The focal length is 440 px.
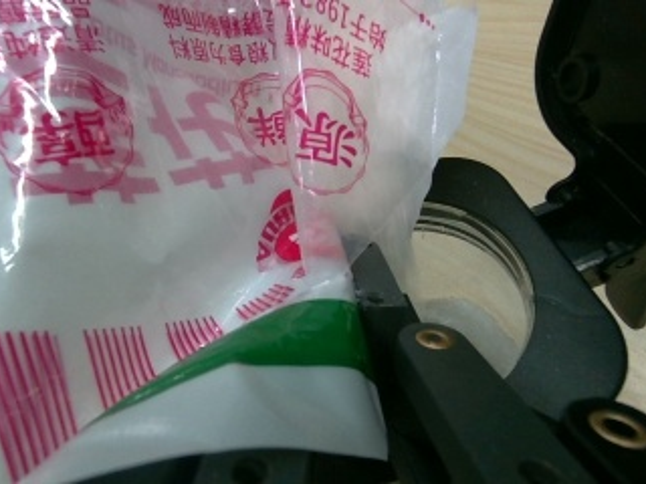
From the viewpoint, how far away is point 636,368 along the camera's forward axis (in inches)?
6.12

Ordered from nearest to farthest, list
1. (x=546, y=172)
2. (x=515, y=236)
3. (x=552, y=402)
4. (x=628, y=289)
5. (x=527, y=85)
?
(x=552, y=402)
(x=515, y=236)
(x=628, y=289)
(x=546, y=172)
(x=527, y=85)

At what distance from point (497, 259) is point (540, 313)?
21mm

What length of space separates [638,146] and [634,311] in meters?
0.065

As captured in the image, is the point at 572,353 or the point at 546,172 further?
the point at 546,172

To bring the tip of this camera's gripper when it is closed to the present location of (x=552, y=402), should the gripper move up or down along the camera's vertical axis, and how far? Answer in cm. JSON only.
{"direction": "down", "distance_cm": 2.2}

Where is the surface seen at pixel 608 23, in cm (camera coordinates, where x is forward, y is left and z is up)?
(9.2, -5.7, 4.4)

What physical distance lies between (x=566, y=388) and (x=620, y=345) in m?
0.014

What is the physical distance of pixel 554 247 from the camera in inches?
4.00

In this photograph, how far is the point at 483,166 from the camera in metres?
0.121

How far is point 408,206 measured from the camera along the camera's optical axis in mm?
107

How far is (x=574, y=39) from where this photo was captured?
100mm

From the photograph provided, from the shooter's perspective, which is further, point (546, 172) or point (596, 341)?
point (546, 172)

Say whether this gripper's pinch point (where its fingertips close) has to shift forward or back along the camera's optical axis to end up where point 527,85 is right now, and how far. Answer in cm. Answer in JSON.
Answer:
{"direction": "forward", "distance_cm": 13.6}

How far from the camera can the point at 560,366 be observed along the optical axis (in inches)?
3.42

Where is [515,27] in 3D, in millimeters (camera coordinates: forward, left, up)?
(281, -120, 135)

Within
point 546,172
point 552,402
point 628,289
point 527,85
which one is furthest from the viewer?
point 527,85

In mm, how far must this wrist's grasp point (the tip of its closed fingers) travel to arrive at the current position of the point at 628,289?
87

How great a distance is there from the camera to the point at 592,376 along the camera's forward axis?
85mm

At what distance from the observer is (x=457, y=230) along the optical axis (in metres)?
0.119

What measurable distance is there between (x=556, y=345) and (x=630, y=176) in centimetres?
3.8

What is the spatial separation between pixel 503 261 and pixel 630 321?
0.062 m

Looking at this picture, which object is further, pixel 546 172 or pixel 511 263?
pixel 546 172

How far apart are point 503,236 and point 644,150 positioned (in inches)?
1.25

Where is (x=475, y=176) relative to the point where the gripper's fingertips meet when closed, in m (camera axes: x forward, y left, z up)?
(0.007, -0.039, 0.024)

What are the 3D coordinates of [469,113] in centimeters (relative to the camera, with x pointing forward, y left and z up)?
(24.9, -8.1, 7.1)

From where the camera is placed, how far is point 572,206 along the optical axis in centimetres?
10.7
